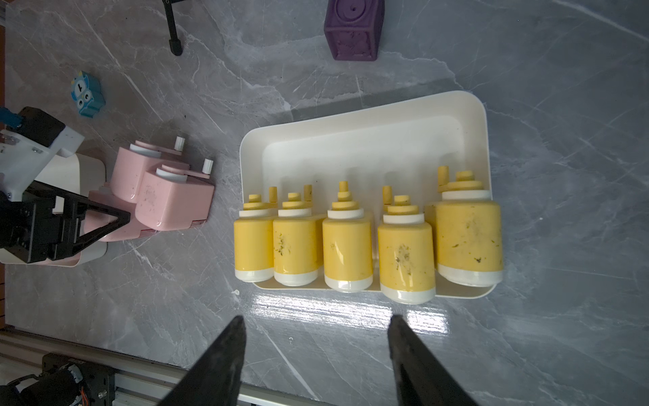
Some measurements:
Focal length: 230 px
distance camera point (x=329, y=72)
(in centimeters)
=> 30.0
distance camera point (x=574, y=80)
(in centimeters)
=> 22.5
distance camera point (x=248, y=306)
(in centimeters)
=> 33.4
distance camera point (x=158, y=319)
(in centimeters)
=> 38.5
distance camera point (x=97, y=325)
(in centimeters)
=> 43.1
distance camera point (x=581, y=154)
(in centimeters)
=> 22.2
